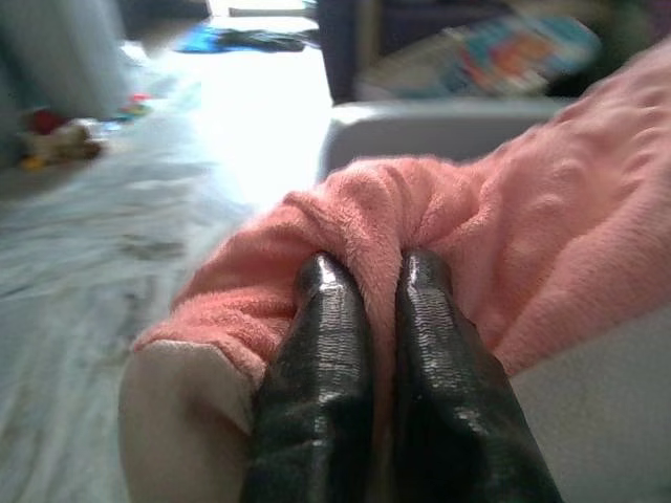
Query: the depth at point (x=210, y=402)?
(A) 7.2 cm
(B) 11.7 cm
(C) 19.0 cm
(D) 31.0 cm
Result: (A) 7.2 cm
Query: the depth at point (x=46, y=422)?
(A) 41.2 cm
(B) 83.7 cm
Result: (B) 83.7 cm
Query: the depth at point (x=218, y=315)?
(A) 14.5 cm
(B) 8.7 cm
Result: (B) 8.7 cm
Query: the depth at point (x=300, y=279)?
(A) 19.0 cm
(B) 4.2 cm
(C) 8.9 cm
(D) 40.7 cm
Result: (C) 8.9 cm
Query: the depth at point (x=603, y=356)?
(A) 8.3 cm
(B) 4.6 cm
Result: (A) 8.3 cm
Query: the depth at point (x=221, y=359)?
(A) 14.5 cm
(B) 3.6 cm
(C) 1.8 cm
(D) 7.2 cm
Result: (D) 7.2 cm
